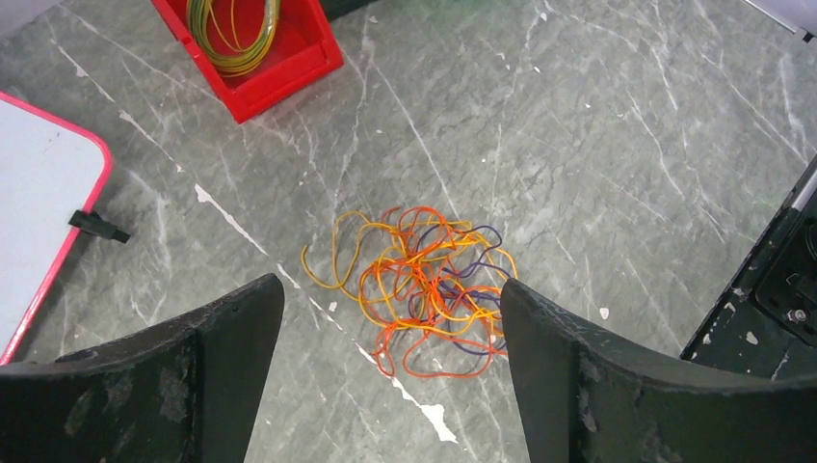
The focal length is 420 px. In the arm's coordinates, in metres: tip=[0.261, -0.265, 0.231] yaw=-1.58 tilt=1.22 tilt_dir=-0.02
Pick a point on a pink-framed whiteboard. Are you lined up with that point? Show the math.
Pink-framed whiteboard: pixel (55, 156)
Where the gripper would land, going straight down: (387, 338)
Gap right in the image ≈ -0.264 m
Gap up in the image ≈ 0.127 m
Image right, in the arm's axes = (cos(yaw), sin(yaw)) = (cos(-1.58), sin(-1.58)) = (-0.009, -1.000)
Image up, in the arm's axes = (-sin(yaw), cos(yaw)) = (1.000, -0.009)
Move = gap right × image right + gap up × image up = -0.264 × (-0.009, -1.000) + 0.127 × (1.000, -0.009) = (0.129, 0.263) m
Target = tip + move = (0.261, -0.265) + (0.129, 0.263) = (0.390, -0.002) m
Length of the move = √(0.129² + 0.263²) = 0.293 m
Lined up (within 0.02 m)? 0.293 ≥ 0.02, so no
